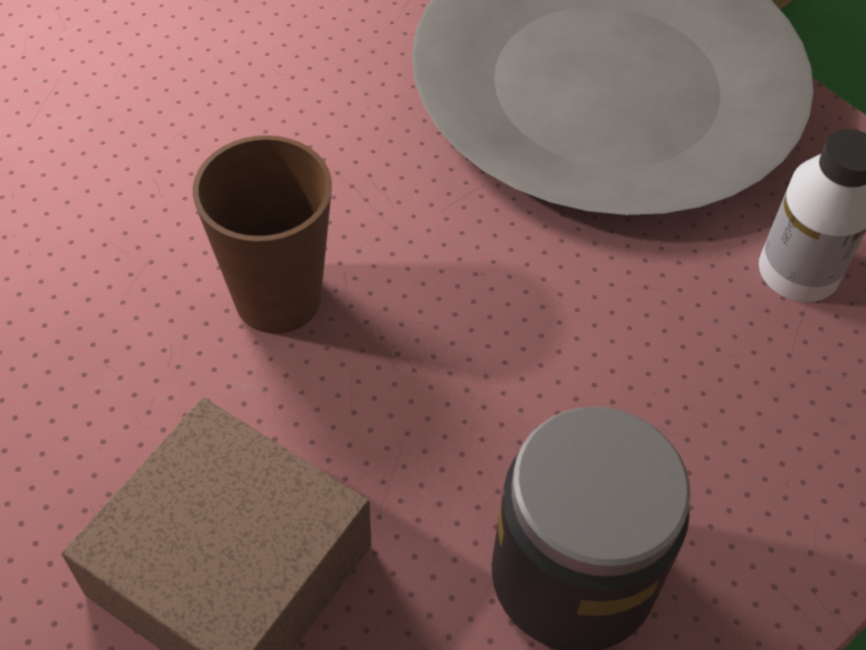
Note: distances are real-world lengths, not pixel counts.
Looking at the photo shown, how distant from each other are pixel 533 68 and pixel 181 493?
0.394 metres

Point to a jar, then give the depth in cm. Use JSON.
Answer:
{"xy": [589, 527], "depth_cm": 50.3}

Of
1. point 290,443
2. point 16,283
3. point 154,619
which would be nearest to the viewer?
point 154,619

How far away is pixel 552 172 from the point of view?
29.15 inches

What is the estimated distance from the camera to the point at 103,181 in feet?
2.432

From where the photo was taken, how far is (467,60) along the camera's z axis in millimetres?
797

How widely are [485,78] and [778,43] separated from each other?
0.198 metres

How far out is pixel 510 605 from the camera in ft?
1.876

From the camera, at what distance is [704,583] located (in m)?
0.602

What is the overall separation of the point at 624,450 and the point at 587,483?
2.4cm

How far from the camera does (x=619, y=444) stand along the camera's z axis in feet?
1.726

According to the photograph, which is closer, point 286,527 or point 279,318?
point 286,527

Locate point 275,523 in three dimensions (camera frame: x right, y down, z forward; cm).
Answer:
(-7.3, 9.2, 55.6)

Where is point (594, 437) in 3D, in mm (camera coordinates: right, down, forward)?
(71, 50, 528)

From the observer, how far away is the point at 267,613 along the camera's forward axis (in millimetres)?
532

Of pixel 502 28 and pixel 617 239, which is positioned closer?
pixel 617 239

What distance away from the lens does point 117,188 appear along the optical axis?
739 mm

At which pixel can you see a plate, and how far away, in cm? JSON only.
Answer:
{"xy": [616, 96], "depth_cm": 78.9}

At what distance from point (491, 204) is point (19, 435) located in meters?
0.307
